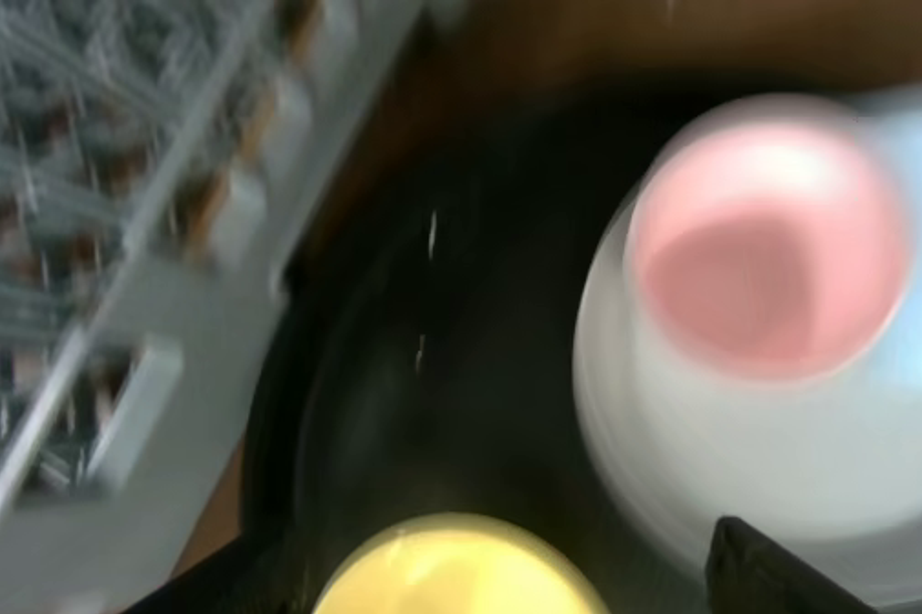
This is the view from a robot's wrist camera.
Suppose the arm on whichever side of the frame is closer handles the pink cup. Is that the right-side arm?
yes
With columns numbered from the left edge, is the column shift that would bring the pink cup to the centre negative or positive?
negative
